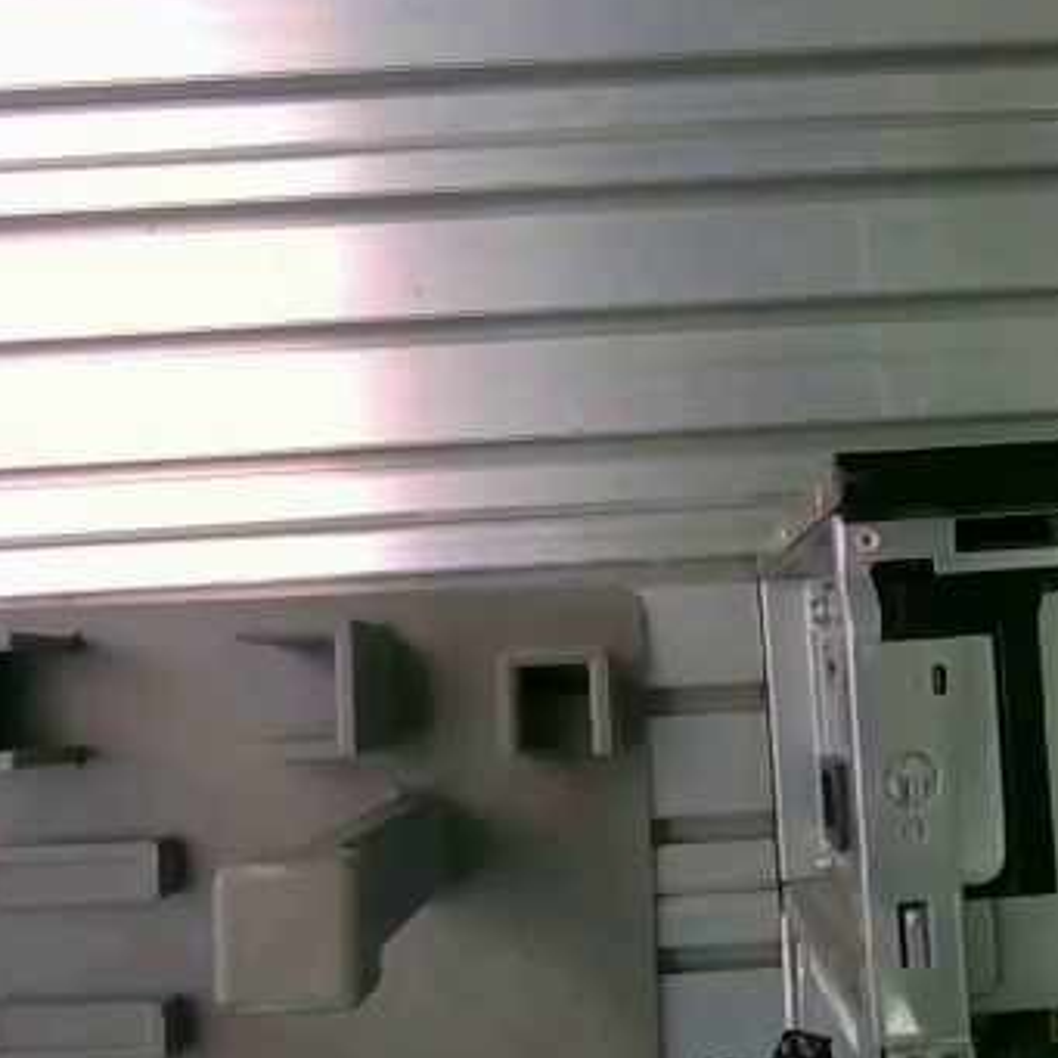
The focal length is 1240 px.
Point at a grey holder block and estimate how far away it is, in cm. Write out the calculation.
Location: (305, 916)
Edges: (303, 845), (366, 993)
Apparent size = sqrt((366 - 303)**2 + (993 - 845)**2) = 161 px
True size ~ 3.1 cm
Depth = focal length * true size / apparent size = 1240 * 3.1 / 161 = 23.9 cm
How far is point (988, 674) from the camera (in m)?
0.213
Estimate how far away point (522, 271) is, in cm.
38.5
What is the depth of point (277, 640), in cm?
34.2
